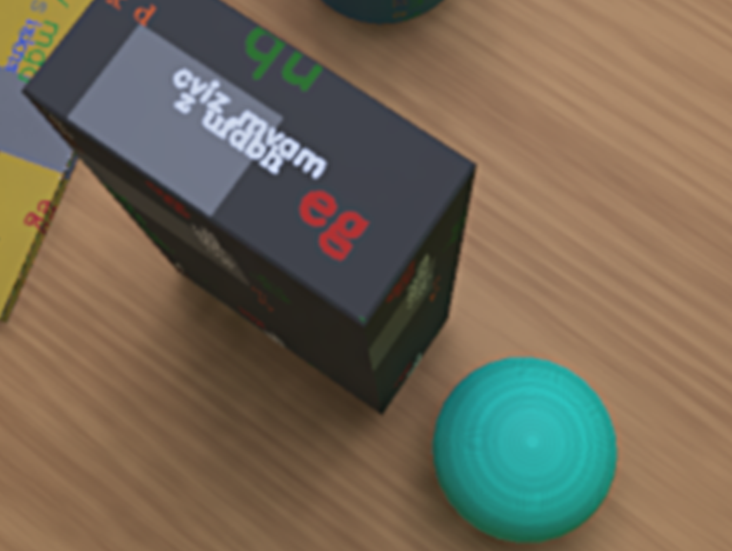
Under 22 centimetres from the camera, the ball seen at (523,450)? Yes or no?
no
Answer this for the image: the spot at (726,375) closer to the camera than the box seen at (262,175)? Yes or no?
no
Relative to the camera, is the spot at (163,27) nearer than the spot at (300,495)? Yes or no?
yes
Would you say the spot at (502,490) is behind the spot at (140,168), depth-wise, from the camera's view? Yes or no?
yes
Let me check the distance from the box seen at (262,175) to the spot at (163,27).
3.9 centimetres
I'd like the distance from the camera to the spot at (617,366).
42.7 centimetres
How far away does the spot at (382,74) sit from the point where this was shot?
45.0 centimetres
